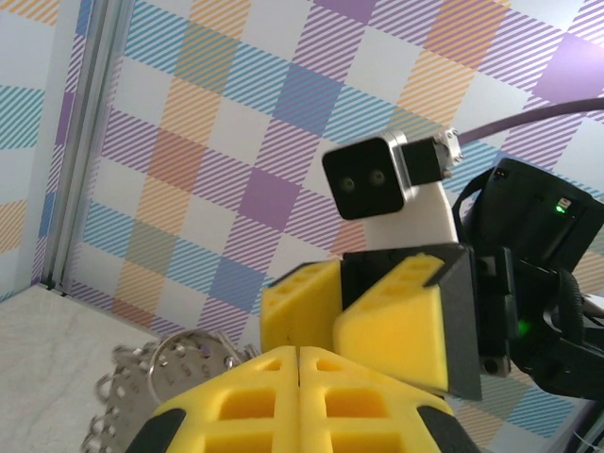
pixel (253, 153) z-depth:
0.625 m
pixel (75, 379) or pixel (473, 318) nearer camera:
pixel (473, 318)
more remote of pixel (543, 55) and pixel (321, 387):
pixel (543, 55)
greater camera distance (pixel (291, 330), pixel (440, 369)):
pixel (291, 330)
